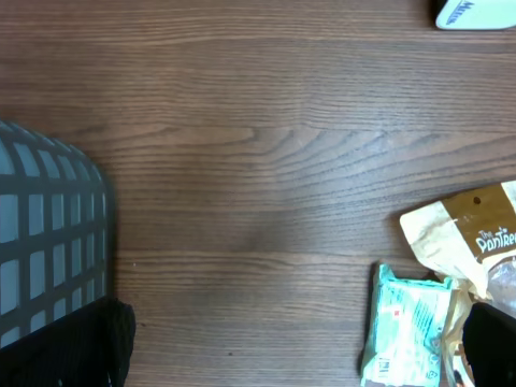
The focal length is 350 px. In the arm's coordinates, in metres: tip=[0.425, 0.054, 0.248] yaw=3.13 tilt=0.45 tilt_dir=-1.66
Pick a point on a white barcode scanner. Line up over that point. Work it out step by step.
White barcode scanner: at (483, 16)
Spot straight below the gripper: (283, 227)
Gap right in the image ≈ 0.181 m
Gap up in the image ≈ 0.198 m
Image right, in the arm's axes = (cos(yaw), sin(yaw)) = (cos(3.13), sin(3.13)) = (-1.000, 0.012)
Image up, in the arm's axes = (-sin(yaw), cos(yaw)) = (-0.012, -1.000)
Move = gap right * image right + gap up * image up = 0.181 * (-1.000, 0.012) + 0.198 * (-0.012, -1.000) = (-0.183, -0.196) m
Goal = tip + move = (0.425, 0.054) + (-0.183, -0.196) = (0.242, -0.142) m
Length of the move = sqrt((-0.183)^2 + (-0.196)^2) = 0.268 m
Lined up already (within 0.02 m)? 0.268 >= 0.02, so no
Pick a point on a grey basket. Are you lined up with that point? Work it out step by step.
Grey basket: at (31, 195)
Spot straight below the gripper: (283, 227)
Gap right in the image ≈ -0.146 m
Gap up in the image ≈ 0.031 m
Image right, in the arm's axes = (cos(yaw), sin(yaw)) = (cos(3.13), sin(3.13)) = (-1.000, 0.012)
Image up, in the arm's axes = (-sin(yaw), cos(yaw)) = (-0.012, -1.000)
Move = gap right * image right + gap up * image up = -0.146 * (-1.000, 0.012) + 0.031 * (-0.012, -1.000) = (0.146, -0.033) m
Goal = tip + move = (0.425, 0.054) + (0.146, -0.033) = (0.571, 0.021) m
Length of the move = sqrt(0.146^2 + (-0.033)^2) = 0.150 m
Lined up (within 0.02 m)? 0.150 >= 0.02, so no
